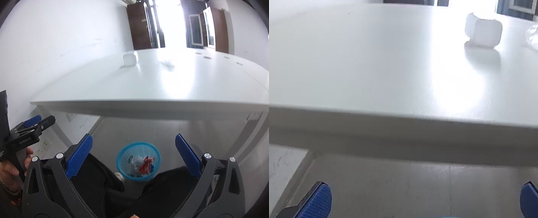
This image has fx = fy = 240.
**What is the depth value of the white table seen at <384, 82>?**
24.2cm

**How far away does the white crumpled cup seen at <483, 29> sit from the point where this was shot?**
38.7cm

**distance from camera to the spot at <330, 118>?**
19.1cm

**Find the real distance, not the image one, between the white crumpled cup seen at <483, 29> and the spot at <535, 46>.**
15.6cm

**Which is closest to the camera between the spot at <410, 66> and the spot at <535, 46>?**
the spot at <410, 66>

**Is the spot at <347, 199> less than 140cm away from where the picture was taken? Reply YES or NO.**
YES

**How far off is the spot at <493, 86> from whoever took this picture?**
24.5cm

